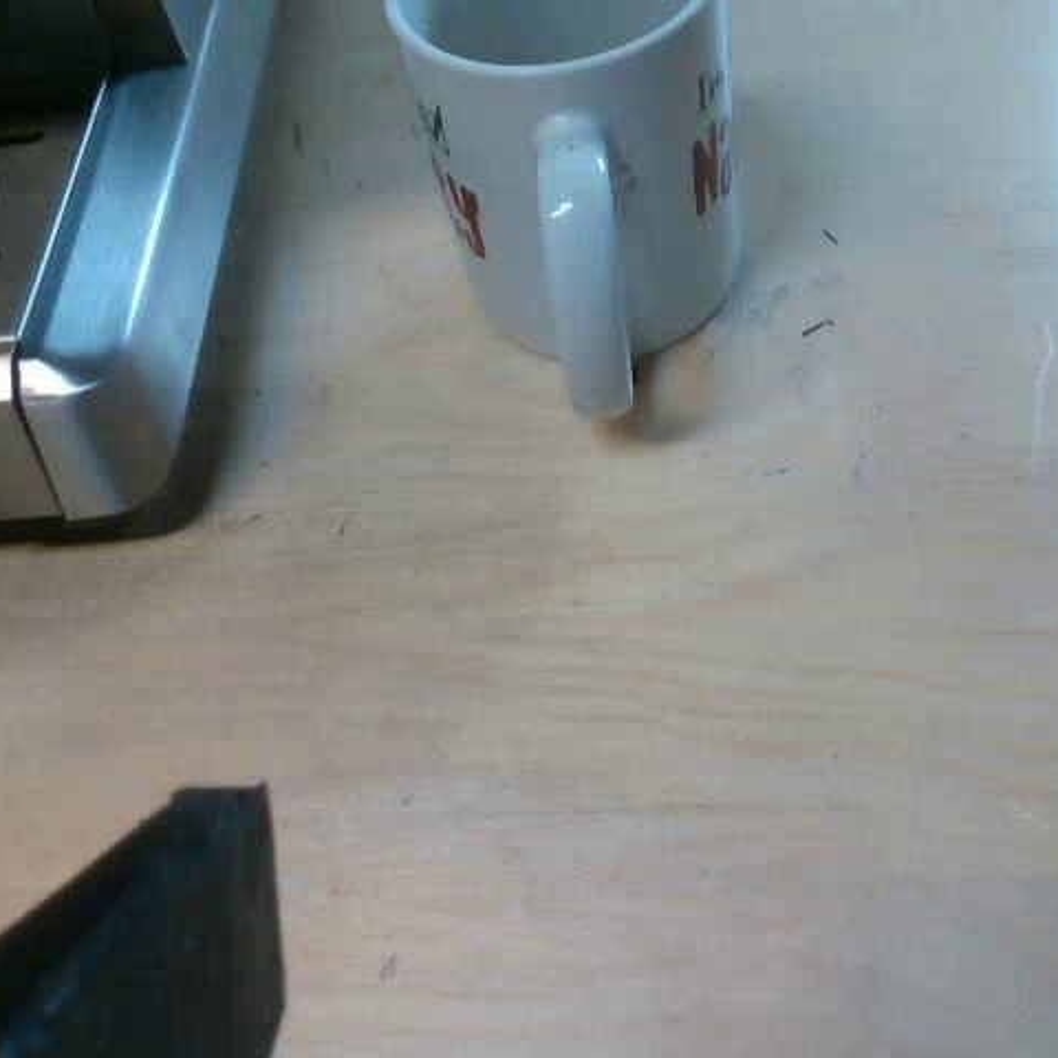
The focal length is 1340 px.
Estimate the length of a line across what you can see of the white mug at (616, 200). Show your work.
Real size ≈ 7.5 cm
Endpoints: (448, 212), (734, 193)
Size in the image = √((734 − 448)² + (212 − 193)²) = 287 px
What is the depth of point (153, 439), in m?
0.337
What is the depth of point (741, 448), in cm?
35.4
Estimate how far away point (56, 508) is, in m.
0.337
